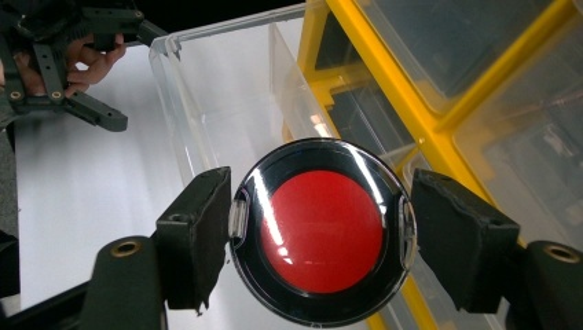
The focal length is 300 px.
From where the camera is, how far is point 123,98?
0.385 m

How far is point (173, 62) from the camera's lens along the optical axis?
184 mm

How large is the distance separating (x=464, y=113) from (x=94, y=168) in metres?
0.368

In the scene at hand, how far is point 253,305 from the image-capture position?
29.5 cm

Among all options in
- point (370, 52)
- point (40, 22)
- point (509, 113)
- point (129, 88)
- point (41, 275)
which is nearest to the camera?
point (509, 113)

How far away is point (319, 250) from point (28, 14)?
0.287 metres

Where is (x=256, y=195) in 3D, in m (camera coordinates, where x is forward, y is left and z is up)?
(0.087, 0.010, -0.009)

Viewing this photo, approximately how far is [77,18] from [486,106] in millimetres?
305

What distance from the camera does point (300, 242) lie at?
83mm

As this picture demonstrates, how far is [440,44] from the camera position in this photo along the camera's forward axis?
0.432ft

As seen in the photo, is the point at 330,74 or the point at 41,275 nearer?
the point at 330,74

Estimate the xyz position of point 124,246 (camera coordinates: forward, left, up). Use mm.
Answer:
(66, 37, -18)

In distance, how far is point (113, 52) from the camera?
0.919 ft

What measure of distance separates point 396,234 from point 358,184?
17 millimetres

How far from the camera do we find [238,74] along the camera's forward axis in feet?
0.741

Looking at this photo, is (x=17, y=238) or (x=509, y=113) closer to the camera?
(x=509, y=113)

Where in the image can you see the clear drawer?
(227,103)

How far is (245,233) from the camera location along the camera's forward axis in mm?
84
